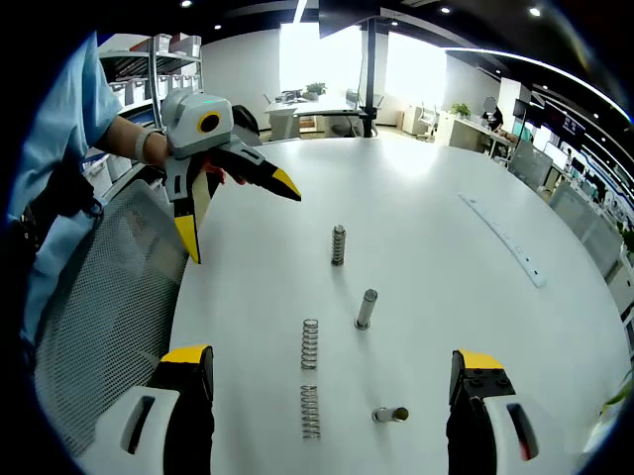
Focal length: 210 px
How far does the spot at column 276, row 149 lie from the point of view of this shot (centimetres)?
Close to 62.1 centimeters.

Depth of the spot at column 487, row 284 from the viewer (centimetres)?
Its depth is about 24.9 centimeters.

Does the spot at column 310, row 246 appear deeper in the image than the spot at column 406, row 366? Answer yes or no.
yes

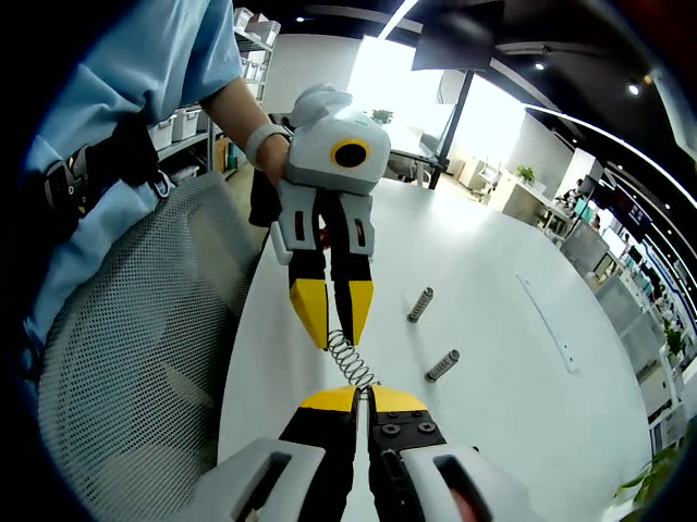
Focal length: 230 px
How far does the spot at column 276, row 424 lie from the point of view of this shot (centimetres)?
Close to 18.0 centimeters.

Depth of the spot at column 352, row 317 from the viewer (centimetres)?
Its depth is about 16.5 centimeters.

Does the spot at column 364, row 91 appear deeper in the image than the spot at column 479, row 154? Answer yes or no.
no

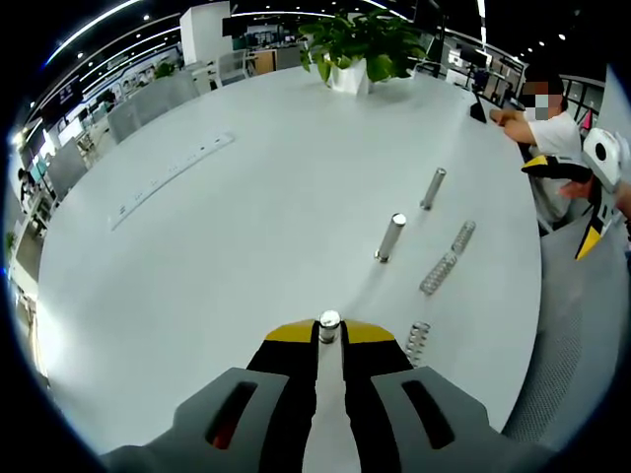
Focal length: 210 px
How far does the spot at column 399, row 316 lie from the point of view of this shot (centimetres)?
Close to 16.2 centimeters.

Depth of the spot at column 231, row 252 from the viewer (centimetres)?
Its depth is about 19.9 centimeters.

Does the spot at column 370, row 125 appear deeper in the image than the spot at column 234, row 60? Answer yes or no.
no

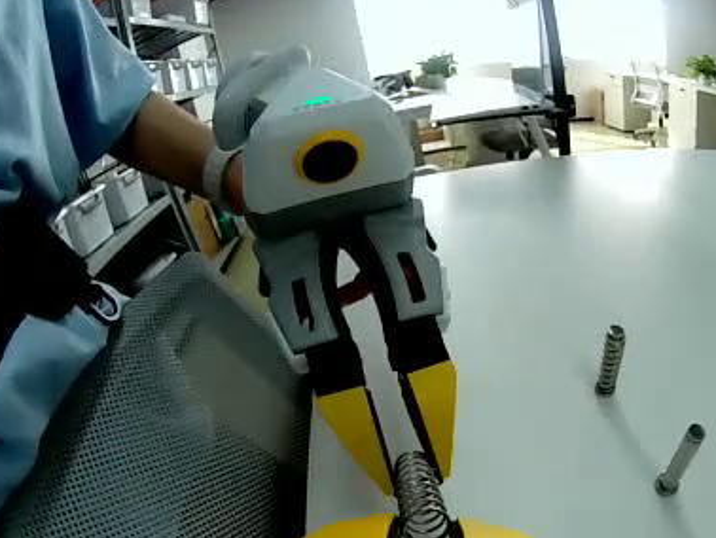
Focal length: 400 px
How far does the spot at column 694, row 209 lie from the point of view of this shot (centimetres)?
Close to 45.5 centimeters.

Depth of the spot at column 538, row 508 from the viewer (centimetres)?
Its depth is about 19.0 centimeters.

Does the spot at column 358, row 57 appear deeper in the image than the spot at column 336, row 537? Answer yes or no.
yes

